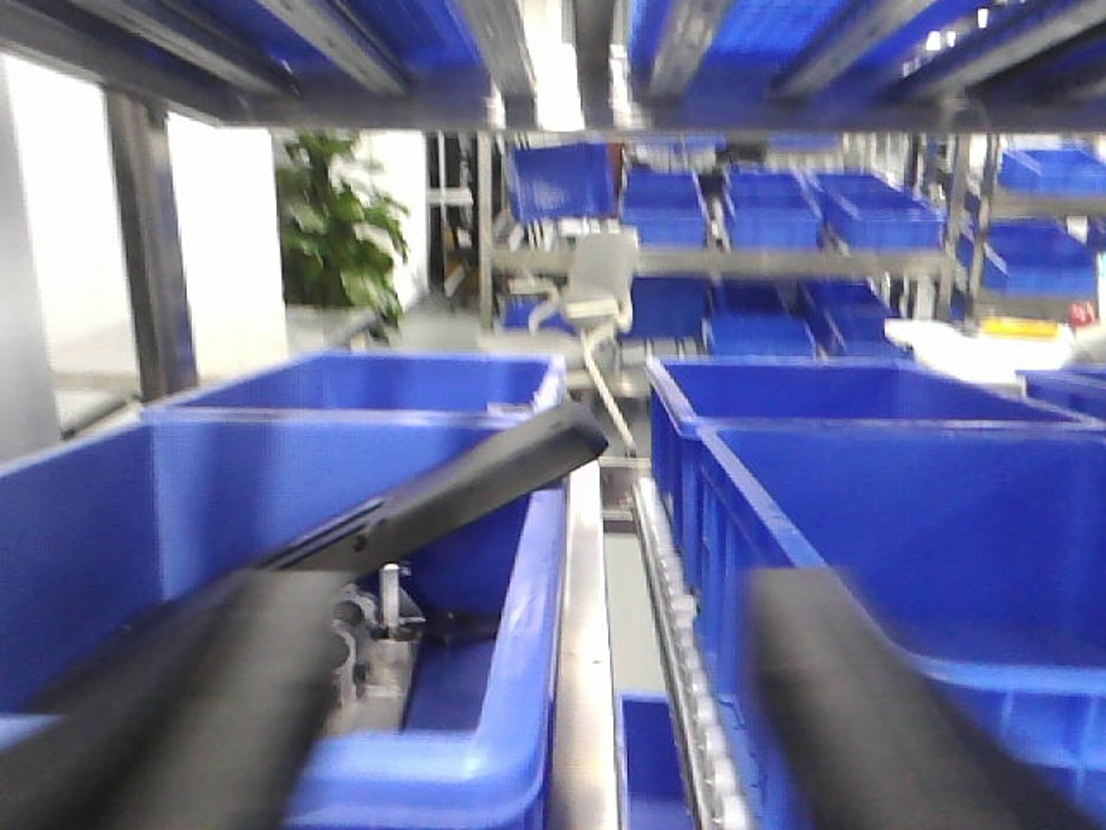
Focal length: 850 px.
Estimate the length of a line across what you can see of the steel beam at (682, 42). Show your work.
True size ≈ 4.3 cm
Opposite edges: (663, 33), (703, 54)
Size in pixels = √((703 - 663)² + (54 - 33)²) = 45 px
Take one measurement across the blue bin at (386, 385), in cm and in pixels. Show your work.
True size ≈ 34.4 cm
Opposite edges: (222, 384), (564, 388)
Size in pixels = √((564 - 222)² + (388 - 384)²) = 342 px
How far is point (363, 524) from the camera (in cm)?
59.5
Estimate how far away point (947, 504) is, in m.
0.725
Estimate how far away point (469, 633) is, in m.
0.656
